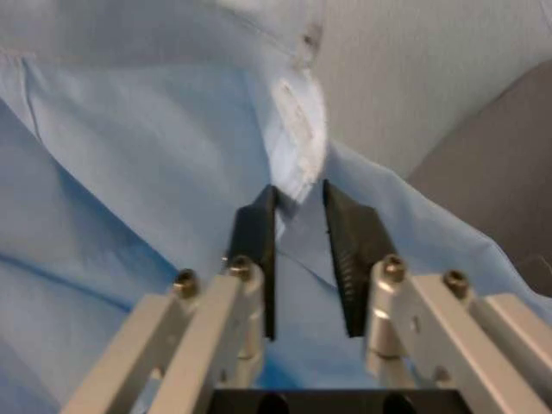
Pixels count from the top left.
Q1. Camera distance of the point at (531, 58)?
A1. 42.6 cm

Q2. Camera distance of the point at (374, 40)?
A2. 43.0 cm

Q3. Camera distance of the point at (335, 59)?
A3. 44.7 cm

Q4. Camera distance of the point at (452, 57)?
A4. 43.8 cm

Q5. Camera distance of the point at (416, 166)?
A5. 52.6 cm

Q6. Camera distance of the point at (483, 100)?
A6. 47.1 cm

